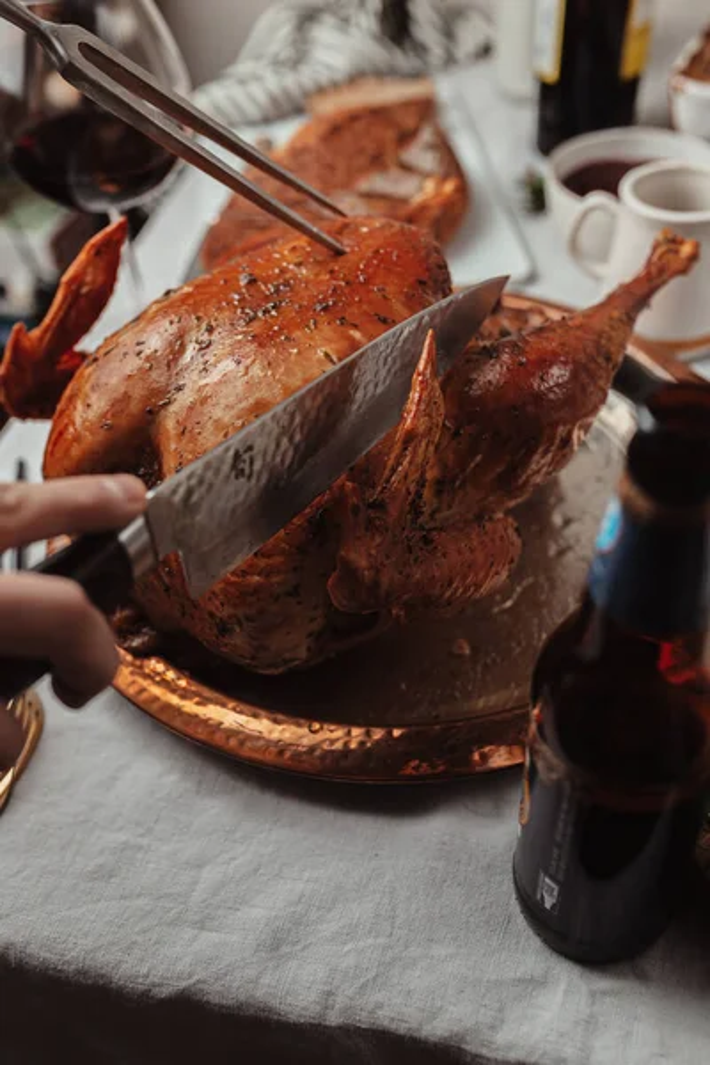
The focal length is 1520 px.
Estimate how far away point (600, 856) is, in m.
0.532
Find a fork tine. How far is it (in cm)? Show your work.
Location: (183, 146)
Edges: (66, 64), (343, 252)
Apparent span = √((343 − 66)² + (252 − 64)²) = 335 px
True span ≈ 13.9 cm
Distance from the camera = focal length × true span / apparent span = 1520 × 13.9 / 335 = 63.1 cm
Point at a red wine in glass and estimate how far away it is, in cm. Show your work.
Location: (89, 160)
Edges: (11, 148), (167, 173)
Apparent span = √((167 − 11)² + (173 − 148)²) = 158 px
True span ≈ 8.6 cm
Distance from the camera = focal length × true span / apparent span = 1520 × 8.6 / 158 = 82.7 cm
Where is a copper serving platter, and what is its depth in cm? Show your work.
Location: (414, 664)
Edges: (233, 755), (632, 425)
Apparent span = √((632 − 233)² + (755 − 425)²) = 518 px
True span ≈ 22.2 cm
Distance from the camera = focal length × true span / apparent span = 1520 × 22.2 / 518 = 65.1 cm
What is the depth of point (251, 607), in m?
0.601
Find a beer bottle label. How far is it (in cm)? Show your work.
Location: (599, 854)
Edges: (533, 709), (641, 943)
Apparent span = √((641 − 533)² + (943 − 709)²) = 258 px
True span ≈ 9.2 cm
Distance from the camera = focal length × true span / apparent span = 1520 × 9.2 / 258 = 54.2 cm
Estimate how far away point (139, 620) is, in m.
0.664
